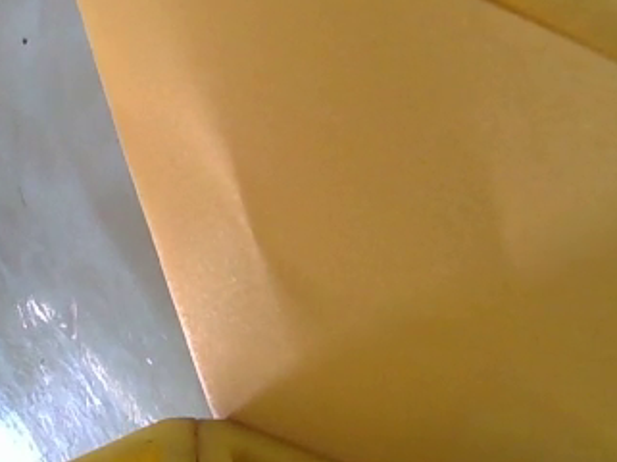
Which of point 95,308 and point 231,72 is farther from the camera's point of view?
point 95,308

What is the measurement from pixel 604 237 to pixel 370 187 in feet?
0.064

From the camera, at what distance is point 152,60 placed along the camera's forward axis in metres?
0.081

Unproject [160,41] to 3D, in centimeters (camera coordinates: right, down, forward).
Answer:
(-1.6, -2.0, 7.9)

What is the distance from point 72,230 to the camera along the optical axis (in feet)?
0.364

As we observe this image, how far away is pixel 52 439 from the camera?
0.137 m

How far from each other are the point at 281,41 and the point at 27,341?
0.089 m

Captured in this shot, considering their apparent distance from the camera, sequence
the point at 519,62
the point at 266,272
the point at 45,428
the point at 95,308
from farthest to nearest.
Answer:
the point at 45,428 → the point at 95,308 → the point at 266,272 → the point at 519,62

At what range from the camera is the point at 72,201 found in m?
0.108

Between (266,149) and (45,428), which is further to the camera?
(45,428)

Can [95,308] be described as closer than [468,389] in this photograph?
No

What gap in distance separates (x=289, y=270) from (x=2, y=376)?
0.094 m

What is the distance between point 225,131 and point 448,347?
30 mm

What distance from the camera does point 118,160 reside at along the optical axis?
97 mm

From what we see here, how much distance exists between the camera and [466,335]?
0.066m

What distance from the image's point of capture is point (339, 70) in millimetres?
66

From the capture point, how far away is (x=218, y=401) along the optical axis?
0.300ft

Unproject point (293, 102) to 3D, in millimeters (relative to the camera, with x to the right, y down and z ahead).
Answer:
(-2, -12, 70)

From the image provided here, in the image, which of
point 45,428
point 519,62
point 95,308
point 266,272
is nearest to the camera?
point 519,62

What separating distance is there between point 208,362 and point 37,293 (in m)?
0.049

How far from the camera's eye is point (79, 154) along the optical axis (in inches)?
4.06

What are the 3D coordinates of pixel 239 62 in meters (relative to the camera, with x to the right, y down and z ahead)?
(-0.007, -0.016, 0.073)

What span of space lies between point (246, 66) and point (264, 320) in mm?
27
